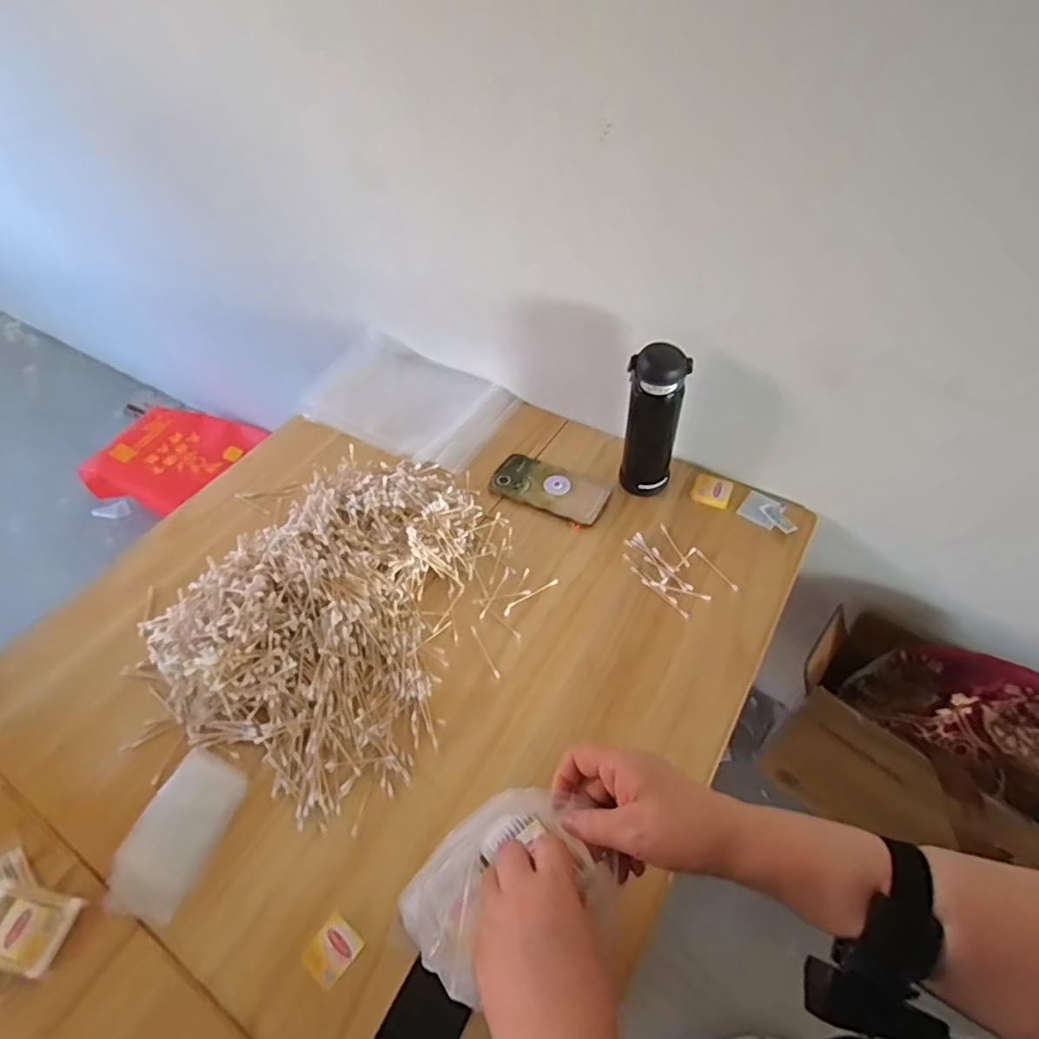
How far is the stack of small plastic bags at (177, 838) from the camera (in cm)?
56.8
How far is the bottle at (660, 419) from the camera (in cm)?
74.6
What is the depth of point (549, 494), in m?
0.808
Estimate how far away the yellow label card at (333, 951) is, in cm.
51.0
